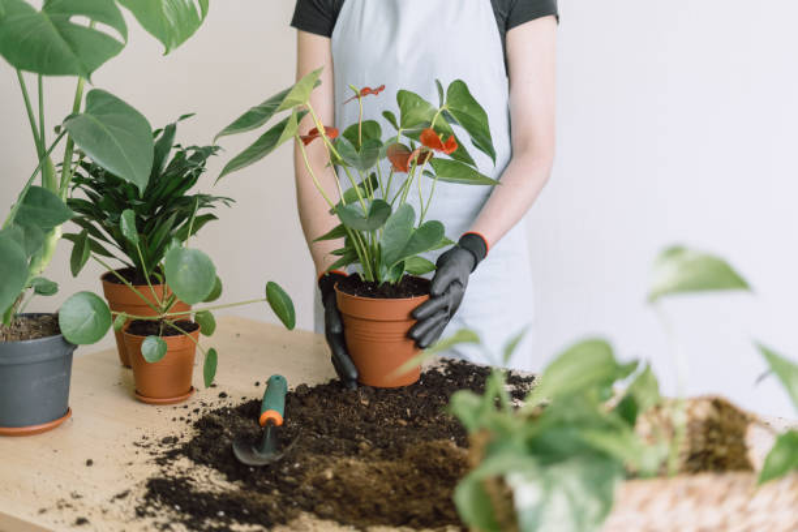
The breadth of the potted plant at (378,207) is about 0.38 meters.
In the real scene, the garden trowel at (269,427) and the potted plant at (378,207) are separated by 0.32 meters, point to point.
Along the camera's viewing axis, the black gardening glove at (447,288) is 1.53 meters out.
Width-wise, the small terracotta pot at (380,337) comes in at 0.13 meters.
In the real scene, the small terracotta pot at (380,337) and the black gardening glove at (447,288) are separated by 0.15 meters, point to point.
